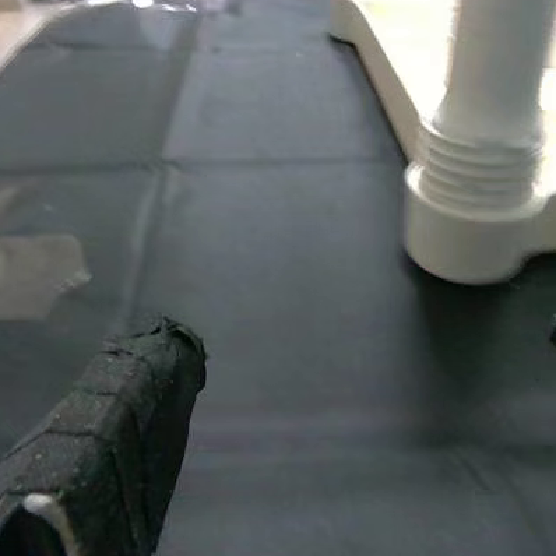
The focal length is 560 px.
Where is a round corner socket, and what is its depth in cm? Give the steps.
Location: (482, 246)
Opposite edges: (405, 216), (532, 246)
Apparent size = sqrt((532 - 405)^2 + (246 - 216)^2) = 130 px
True size: about 5.8 cm
Distance = focal length * true size / apparent size = 560 * 5.8 / 130 = 25.0 cm
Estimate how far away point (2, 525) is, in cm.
5.5
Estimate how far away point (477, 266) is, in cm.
23.9
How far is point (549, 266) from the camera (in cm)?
26.0
